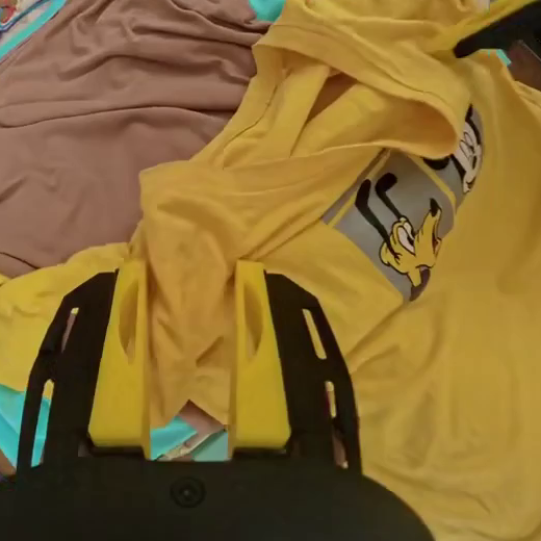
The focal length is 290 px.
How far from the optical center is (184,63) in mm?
217

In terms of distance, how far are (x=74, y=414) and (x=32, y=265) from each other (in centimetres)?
21.0

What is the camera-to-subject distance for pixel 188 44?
0.213m

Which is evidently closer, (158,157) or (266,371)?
(266,371)

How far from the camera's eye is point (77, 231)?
0.205m

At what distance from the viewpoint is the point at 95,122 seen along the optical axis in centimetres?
22.0

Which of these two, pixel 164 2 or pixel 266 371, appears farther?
pixel 164 2

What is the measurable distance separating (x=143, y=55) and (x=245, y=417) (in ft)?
0.998

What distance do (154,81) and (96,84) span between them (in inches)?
3.00

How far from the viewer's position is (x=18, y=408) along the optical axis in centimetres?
18.2

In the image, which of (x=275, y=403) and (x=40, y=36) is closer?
(x=275, y=403)

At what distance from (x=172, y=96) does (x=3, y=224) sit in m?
0.201

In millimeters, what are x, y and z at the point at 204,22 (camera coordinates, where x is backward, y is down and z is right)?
(-207, -230, -47)

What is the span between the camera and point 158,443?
0.191 meters

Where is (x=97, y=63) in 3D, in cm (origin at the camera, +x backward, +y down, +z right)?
(-22.9, -22.8, -17.4)

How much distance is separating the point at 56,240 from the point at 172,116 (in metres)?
0.148

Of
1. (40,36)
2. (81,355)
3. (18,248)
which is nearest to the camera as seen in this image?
(81,355)

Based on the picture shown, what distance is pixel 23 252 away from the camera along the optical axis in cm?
19.2

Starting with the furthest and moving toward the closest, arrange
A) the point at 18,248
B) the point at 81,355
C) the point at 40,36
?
the point at 40,36, the point at 18,248, the point at 81,355

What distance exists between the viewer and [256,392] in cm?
7.3

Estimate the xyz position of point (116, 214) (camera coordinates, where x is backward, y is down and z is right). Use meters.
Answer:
(-0.210, -0.046, -0.124)

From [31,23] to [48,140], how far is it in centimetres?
28.2

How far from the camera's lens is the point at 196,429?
20.1 cm
